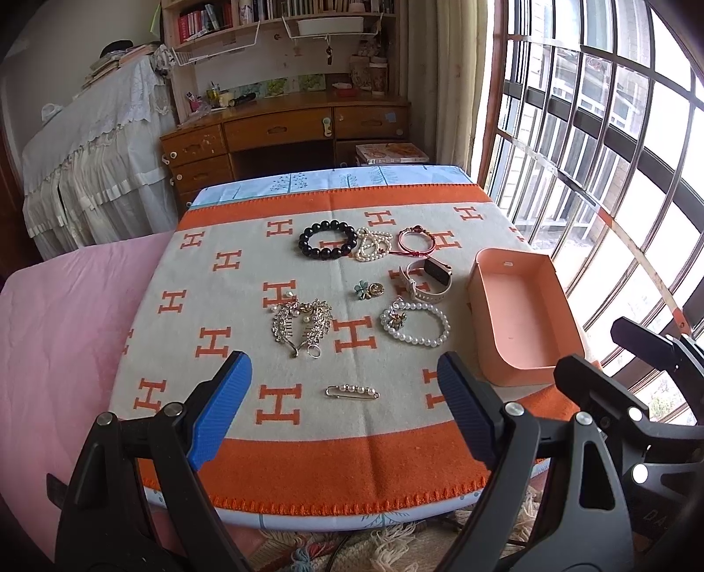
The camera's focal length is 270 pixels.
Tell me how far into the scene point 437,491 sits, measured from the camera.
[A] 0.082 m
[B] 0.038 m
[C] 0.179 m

C

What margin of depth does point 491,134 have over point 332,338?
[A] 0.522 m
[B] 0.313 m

A

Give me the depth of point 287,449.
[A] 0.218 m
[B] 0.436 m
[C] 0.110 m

A

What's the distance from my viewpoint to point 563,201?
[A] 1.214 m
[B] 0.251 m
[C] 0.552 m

A

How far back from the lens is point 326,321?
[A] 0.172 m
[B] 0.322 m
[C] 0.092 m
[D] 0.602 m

B

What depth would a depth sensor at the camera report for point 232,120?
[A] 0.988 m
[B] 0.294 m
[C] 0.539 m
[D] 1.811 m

A

